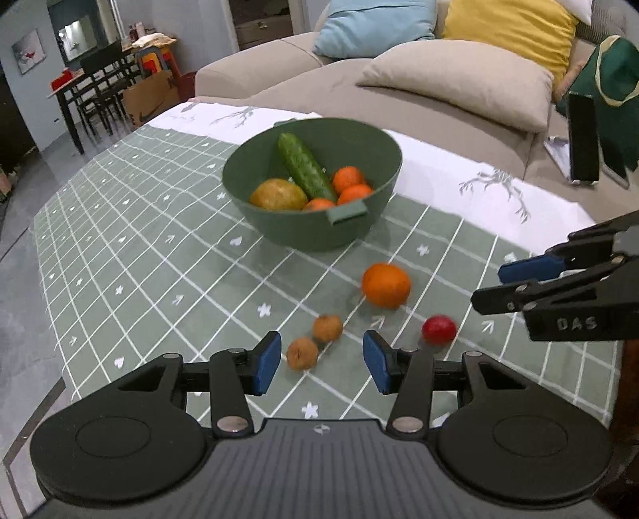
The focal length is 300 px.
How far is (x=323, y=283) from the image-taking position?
29.3 cm

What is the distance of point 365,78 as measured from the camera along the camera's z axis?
592 millimetres

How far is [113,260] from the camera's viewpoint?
0.357 metres

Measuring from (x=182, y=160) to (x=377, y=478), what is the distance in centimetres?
59.1

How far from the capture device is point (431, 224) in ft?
1.074

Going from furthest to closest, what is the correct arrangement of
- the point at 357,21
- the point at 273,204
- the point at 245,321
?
the point at 357,21
the point at 273,204
the point at 245,321

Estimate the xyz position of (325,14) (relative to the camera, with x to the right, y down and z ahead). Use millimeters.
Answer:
(20, -1103, 955)

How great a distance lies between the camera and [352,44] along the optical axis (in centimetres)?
80.5

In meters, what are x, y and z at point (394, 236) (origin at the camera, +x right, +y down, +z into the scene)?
(0.081, -0.033, 0.322)

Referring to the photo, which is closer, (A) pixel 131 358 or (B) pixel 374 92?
(A) pixel 131 358

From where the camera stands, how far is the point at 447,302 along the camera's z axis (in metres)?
0.263

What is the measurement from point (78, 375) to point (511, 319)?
475mm

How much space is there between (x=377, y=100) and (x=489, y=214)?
1.254 feet

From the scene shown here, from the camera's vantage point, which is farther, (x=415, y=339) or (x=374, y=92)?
(x=374, y=92)

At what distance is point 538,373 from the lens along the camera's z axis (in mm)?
203

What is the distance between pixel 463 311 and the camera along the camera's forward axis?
0.836 feet

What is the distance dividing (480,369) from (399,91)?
0.667 metres

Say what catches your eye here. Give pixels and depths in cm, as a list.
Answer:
- tabletop (168, 224): 38.3 cm
- side handle (347, 213): 23.4 cm
- small red round fruit (438, 329): 22.7 cm
- long dark green cucumber (306, 168): 33.5 cm
- round yellow-green fruit (278, 195): 30.1 cm
